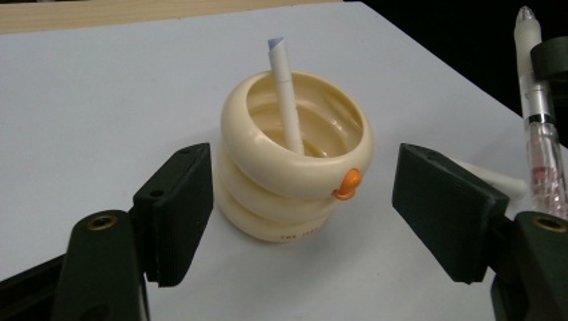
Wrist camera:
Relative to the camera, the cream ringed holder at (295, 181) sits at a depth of 16.2 cm.
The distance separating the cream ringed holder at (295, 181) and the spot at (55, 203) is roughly 17.5 cm.
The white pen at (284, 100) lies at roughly 19.9 cm from the camera.
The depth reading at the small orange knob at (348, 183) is 16.9 cm.
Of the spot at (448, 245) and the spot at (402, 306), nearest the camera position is the spot at (448, 245).
